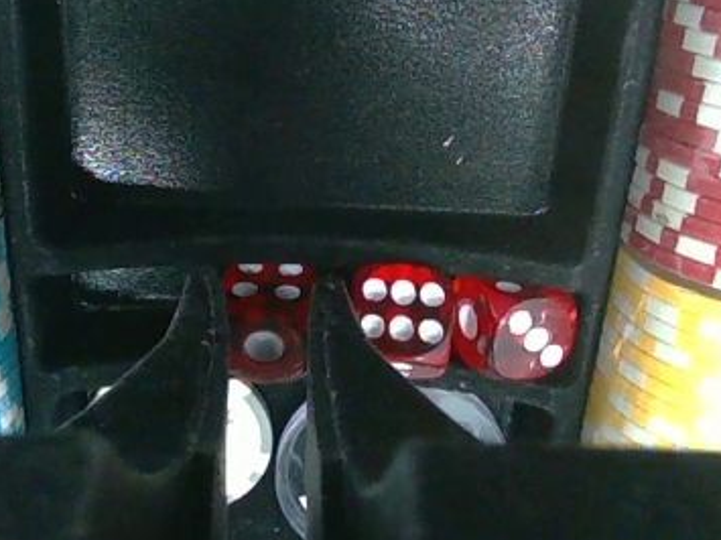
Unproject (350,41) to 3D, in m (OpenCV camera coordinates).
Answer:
(-0.002, -0.040, 0.138)

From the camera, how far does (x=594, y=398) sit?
0.501ft

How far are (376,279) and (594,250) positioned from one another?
0.038m

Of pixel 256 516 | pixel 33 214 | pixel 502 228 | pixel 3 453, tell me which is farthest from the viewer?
pixel 256 516

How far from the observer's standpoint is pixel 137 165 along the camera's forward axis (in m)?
0.144

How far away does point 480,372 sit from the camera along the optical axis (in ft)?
0.502

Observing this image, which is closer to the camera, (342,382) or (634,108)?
(342,382)

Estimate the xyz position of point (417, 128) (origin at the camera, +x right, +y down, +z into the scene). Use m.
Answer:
(0.010, -0.026, 0.146)

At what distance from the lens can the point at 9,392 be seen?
0.137 meters

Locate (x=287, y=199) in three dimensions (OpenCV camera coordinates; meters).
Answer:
(-0.014, -0.013, 0.150)

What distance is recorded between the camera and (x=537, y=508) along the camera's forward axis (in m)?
0.038

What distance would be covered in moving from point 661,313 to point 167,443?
89mm

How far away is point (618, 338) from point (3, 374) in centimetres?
10.7

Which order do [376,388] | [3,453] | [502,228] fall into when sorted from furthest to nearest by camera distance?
[502,228] → [376,388] → [3,453]

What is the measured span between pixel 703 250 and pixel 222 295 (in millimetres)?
75

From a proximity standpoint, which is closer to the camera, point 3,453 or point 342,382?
point 3,453

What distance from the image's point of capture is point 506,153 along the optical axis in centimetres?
15.0

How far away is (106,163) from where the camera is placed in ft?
0.469

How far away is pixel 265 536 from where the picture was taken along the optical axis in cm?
18.7

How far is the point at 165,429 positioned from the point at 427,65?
8.7 centimetres

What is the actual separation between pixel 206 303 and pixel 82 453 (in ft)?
0.271

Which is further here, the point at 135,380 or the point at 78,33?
the point at 78,33

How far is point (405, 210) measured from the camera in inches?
6.03
